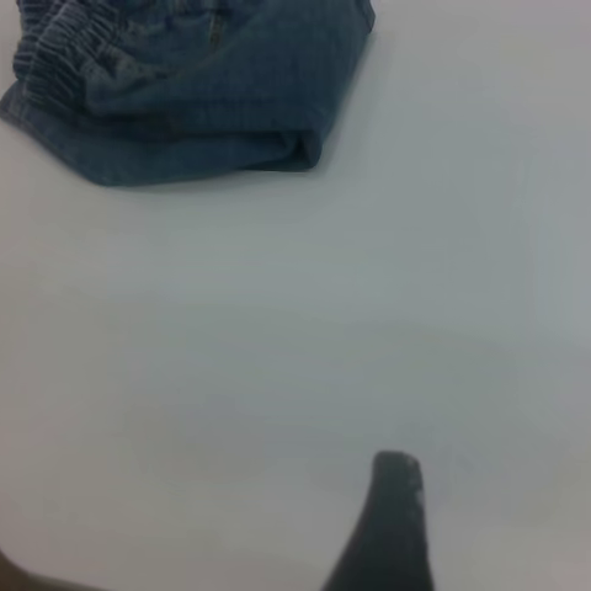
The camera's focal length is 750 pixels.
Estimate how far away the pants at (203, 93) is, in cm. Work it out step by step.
Real size ≈ 26.3 cm
Opposite edges: (5, 93), (345, 93)
Size in the image = 345 - 5 = 340 px
Distance = focal length × real size / size in the image = 750 × 26.3 / 340 = 58.0 cm
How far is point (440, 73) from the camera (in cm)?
59.2
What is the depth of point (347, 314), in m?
0.47
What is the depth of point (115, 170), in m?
0.54
